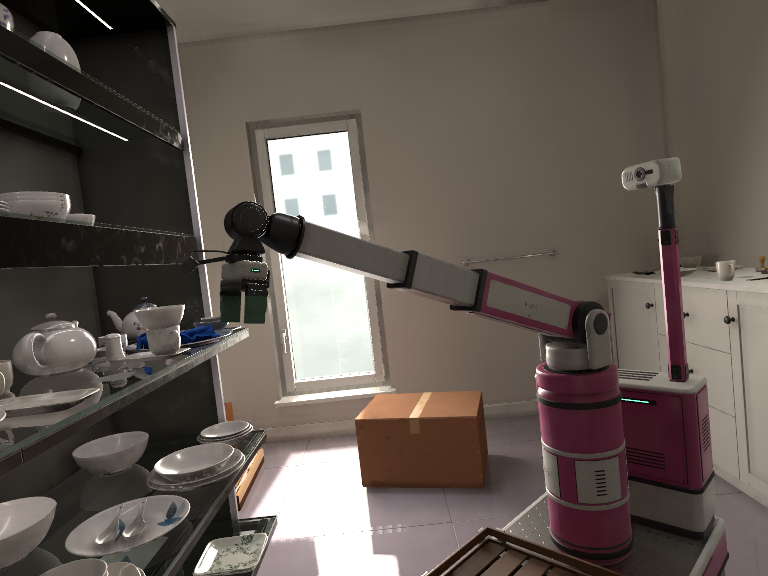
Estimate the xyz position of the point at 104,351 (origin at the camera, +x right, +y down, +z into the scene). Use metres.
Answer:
(-0.707, 0.161, 1.262)

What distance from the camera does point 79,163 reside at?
1.651 metres

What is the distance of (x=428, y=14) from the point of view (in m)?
3.235

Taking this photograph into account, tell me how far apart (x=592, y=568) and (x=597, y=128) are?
279.1 cm

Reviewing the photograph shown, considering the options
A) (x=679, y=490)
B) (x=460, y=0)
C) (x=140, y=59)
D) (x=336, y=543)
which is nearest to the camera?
(x=679, y=490)

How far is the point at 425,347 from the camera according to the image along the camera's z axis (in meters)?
3.363

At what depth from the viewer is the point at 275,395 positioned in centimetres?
338.8

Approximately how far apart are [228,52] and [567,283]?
106.34 inches

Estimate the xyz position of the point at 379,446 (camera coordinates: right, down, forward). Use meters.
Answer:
(-0.023, 0.804, 2.531)

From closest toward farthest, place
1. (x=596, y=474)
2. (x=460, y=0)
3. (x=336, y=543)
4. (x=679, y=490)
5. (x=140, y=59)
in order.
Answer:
1. (x=596, y=474)
2. (x=679, y=490)
3. (x=140, y=59)
4. (x=336, y=543)
5. (x=460, y=0)

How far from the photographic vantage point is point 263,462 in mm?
3045

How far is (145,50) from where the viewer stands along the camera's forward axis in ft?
5.341

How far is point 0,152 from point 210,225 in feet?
6.591

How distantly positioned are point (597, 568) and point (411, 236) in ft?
7.627

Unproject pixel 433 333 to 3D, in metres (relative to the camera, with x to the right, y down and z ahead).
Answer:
(0.333, 0.306, 3.357)

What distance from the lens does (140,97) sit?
1.637 meters

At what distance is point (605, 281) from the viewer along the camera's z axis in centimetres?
333.1

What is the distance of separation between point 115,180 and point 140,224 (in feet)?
0.541

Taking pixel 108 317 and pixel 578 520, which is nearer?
pixel 578 520

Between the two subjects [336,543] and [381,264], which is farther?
[336,543]

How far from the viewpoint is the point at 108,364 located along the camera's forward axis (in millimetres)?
1157

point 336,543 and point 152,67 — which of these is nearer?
point 152,67

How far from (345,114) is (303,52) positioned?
46.6cm
